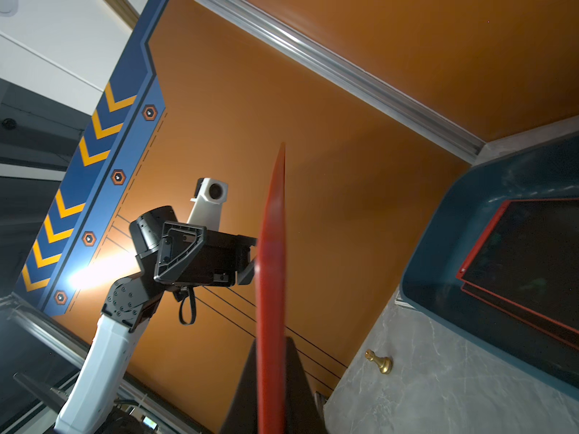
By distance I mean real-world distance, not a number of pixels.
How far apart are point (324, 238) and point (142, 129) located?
0.591m

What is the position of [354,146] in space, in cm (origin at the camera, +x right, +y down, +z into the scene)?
(17.0, -17.7, 66.3)

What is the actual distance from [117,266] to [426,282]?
799mm

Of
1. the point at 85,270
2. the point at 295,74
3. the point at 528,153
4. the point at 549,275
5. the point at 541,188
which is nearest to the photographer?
the point at 549,275

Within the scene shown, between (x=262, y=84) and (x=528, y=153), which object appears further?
(x=262, y=84)

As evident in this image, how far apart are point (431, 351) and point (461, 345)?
0.185ft

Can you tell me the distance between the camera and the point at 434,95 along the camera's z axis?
568mm

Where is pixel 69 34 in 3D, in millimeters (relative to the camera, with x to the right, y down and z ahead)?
(-1326, -1025, 1352)

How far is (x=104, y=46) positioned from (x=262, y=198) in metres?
1.825

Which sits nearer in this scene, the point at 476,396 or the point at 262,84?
the point at 476,396

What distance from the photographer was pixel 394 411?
1.397ft

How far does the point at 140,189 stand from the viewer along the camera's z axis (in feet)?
2.228

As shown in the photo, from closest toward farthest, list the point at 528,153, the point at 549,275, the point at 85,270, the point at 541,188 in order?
the point at 549,275 → the point at 528,153 → the point at 541,188 → the point at 85,270

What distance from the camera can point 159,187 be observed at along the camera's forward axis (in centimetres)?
67.8

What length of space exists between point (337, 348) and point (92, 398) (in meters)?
0.555

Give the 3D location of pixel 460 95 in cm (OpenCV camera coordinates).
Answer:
(35.5, -23.8, 53.1)

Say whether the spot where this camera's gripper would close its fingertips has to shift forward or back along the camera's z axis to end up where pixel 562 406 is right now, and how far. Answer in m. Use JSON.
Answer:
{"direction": "forward", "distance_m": 0.156}

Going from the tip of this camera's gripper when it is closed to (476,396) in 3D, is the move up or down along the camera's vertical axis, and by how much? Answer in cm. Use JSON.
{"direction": "down", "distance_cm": 16.0}

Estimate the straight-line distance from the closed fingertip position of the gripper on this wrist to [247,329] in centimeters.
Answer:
66.0

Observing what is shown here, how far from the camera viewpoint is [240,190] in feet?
2.212

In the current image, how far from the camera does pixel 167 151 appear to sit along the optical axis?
2.200 ft

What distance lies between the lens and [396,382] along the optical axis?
1.494 ft

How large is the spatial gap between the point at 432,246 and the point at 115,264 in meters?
0.821

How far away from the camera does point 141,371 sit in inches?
28.03

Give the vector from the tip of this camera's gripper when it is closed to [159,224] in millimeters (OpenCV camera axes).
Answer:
(-195, -38, 265)

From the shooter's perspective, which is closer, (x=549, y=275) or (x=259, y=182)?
(x=549, y=275)

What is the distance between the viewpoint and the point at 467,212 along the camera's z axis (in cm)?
47.7
